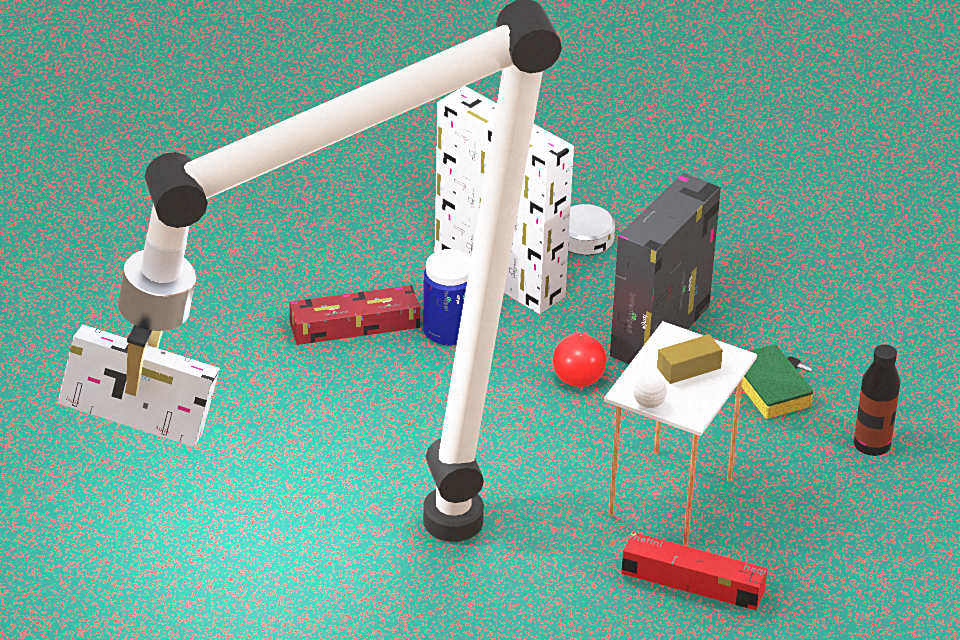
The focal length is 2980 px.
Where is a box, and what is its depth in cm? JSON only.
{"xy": [689, 358], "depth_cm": 379.5}
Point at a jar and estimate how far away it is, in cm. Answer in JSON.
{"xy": [444, 295], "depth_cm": 412.1}
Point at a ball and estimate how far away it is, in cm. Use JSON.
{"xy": [650, 391], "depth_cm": 374.0}
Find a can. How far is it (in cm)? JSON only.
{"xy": [590, 230], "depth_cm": 433.9}
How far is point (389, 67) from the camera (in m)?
4.707
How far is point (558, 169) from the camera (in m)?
4.102
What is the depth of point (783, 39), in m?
4.796
